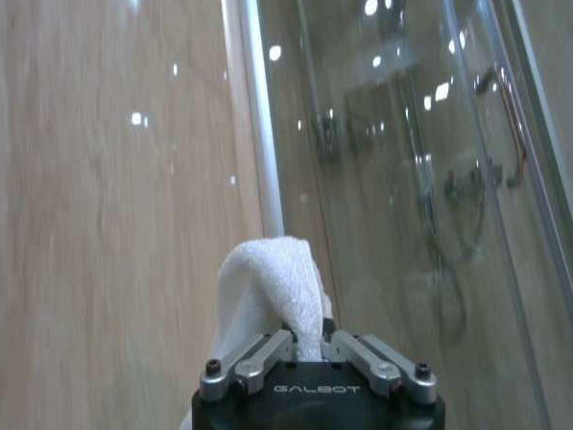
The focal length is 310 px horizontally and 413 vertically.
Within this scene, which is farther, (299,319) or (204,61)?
(204,61)

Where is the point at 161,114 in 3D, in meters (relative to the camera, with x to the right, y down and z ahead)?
(-0.140, -0.085, 0.356)

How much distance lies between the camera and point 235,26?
2.124ft

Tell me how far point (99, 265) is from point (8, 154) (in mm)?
79

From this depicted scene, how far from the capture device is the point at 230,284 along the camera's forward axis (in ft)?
0.606

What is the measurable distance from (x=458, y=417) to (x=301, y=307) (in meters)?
0.444

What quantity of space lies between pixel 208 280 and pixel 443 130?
0.431 meters

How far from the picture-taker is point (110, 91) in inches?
11.49

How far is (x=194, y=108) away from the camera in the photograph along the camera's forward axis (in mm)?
426

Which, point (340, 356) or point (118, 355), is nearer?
point (340, 356)

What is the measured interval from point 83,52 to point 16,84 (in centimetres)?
6.8

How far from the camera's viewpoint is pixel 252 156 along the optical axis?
0.593m

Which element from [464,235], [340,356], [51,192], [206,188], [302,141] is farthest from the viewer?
[302,141]

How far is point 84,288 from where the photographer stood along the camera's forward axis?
0.231 meters

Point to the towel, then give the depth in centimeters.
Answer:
(273, 286), 16.6 centimeters

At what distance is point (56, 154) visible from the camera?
231mm

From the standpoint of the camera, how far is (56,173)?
228 mm

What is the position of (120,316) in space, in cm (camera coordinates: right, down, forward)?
(-13.4, 6.2, 25.4)
